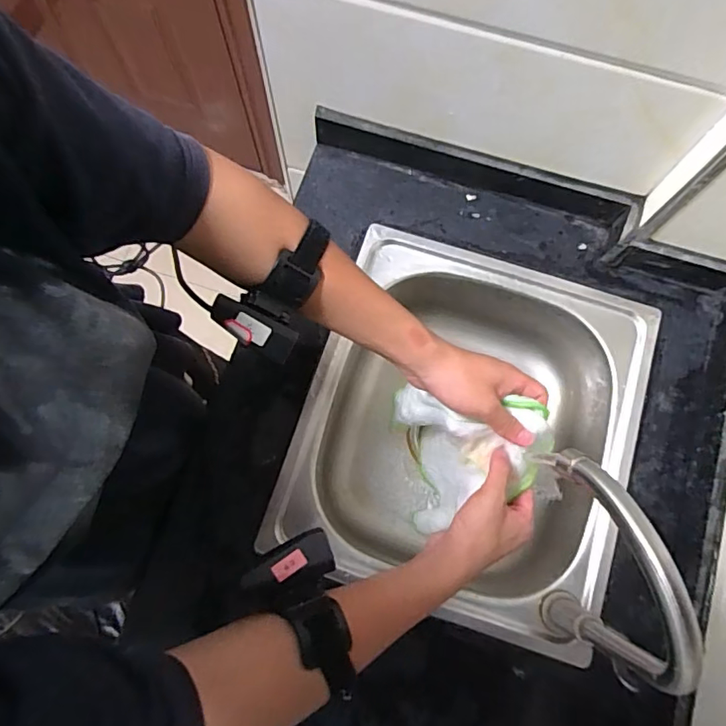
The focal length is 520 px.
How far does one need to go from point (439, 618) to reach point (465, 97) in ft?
1.77

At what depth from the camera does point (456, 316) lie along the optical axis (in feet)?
2.32

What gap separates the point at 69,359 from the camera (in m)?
0.35

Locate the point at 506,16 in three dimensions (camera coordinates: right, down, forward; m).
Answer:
(0.122, -0.295, 0.444)

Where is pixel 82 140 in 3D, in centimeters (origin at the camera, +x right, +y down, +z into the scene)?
(-14.6, -11.6, 27.0)

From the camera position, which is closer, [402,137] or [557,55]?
[557,55]

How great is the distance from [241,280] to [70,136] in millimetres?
154

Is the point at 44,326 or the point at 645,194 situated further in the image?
the point at 645,194

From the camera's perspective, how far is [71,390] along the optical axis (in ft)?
1.19

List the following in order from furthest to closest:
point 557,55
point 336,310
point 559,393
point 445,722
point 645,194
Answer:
point 559,393 > point 645,194 > point 445,722 > point 557,55 > point 336,310

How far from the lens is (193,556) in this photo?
559mm

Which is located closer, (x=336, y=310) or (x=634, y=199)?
(x=336, y=310)

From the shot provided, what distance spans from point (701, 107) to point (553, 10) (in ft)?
0.54

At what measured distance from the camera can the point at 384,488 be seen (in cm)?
69.8

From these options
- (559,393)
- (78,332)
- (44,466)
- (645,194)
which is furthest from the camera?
(559,393)

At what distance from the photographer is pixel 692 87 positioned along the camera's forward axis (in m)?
0.46

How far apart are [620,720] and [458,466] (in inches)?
11.65

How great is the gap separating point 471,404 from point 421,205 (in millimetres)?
306

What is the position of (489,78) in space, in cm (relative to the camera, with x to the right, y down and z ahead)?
(12.4, -28.0, 51.4)

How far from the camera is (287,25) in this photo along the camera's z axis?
53.2 cm

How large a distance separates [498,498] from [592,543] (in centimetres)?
19.5

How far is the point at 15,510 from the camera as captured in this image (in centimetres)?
27.8

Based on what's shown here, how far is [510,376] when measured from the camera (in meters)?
0.46
